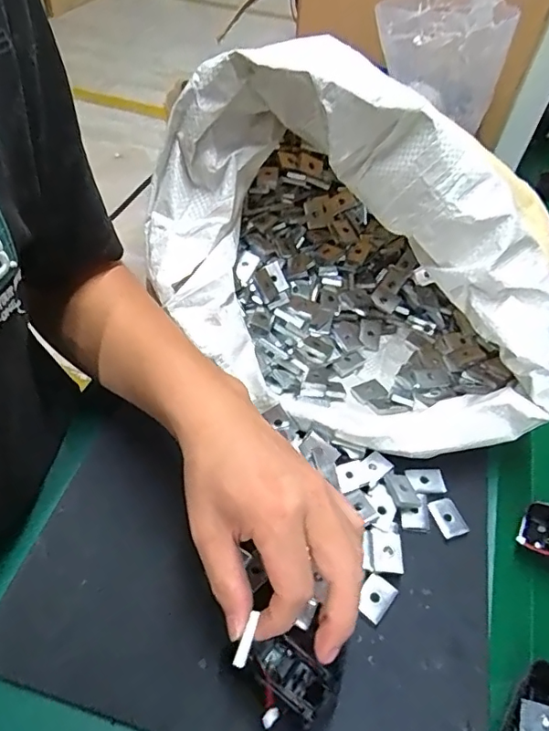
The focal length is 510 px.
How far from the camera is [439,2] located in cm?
60.1

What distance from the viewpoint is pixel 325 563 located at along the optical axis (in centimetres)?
26.0

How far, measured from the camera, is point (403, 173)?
0.377m

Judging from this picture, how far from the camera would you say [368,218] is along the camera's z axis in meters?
0.558

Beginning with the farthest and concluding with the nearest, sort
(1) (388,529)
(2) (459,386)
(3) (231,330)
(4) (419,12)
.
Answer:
(4) (419,12) → (2) (459,386) → (3) (231,330) → (1) (388,529)

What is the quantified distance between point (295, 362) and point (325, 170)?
23.5 centimetres

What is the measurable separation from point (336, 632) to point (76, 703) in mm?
159

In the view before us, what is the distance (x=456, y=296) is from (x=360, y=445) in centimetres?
14.2

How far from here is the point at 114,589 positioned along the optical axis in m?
0.327

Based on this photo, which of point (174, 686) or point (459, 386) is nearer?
point (174, 686)

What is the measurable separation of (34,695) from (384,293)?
42.9 cm

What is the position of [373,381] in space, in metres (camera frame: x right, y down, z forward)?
(0.088, 0.014, 0.461)

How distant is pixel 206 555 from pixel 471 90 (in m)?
0.604

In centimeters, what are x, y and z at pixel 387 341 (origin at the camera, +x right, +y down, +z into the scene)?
(10.9, -2.2, 49.8)

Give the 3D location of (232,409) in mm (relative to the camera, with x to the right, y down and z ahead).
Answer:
(-25, 26, 304)

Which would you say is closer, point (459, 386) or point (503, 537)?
point (503, 537)

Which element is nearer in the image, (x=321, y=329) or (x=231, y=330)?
(x=231, y=330)

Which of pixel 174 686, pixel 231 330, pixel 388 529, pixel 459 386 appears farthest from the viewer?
pixel 459 386

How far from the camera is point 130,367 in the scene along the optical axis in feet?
1.093

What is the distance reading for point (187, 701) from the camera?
0.950 feet

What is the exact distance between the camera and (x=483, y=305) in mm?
394

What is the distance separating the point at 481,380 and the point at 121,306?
30.7cm

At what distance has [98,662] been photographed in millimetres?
299
